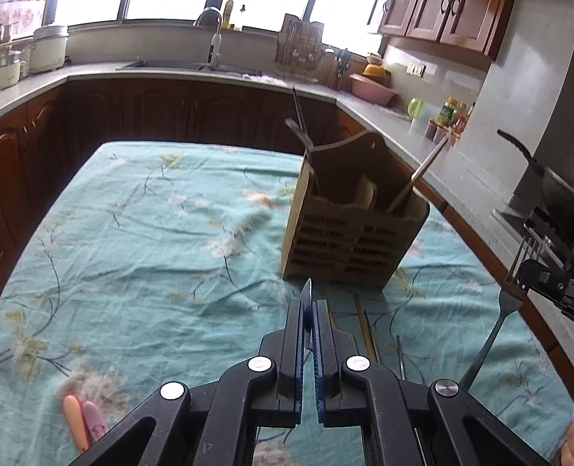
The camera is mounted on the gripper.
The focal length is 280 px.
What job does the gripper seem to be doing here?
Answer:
It seems to be sorting utensils into a brown container.
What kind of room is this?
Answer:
A kitchen
How far is the spot at (186,167) located from the floral teal tablecloth at (156,252)? Tell me briefly.
Answer:
Estimated: 23.3 centimetres.
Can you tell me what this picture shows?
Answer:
A black gripper reaches over a table with a pale blue-green floral cloth, where a brown open container and several slim utensils sit, with kitchen counters and dark wooden cabinets behind.
